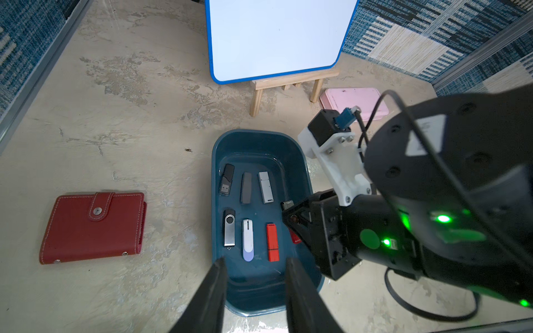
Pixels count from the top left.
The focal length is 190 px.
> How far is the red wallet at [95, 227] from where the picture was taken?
Roughly 243 mm.
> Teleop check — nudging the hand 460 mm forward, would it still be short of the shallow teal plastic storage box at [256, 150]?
no
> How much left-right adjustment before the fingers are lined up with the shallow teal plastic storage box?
6 mm left to line up with the shallow teal plastic storage box.
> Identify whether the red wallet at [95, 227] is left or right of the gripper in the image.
Going by the photo, left.
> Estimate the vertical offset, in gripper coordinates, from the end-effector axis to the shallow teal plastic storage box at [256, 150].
In the gripper's own frame, the vertical correction needed to align with the shallow teal plastic storage box at [256, 150] is 58 mm down.
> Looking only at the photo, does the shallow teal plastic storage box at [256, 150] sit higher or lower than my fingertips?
The shallow teal plastic storage box at [256, 150] is higher in the photo.
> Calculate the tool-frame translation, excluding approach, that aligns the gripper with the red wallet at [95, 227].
To line the gripper up with the red wallet at [95, 227] in its own frame, it should move 214 mm left and 93 mm down.
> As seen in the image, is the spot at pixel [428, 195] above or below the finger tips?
In the image, the spot at pixel [428, 195] is above the finger tips.
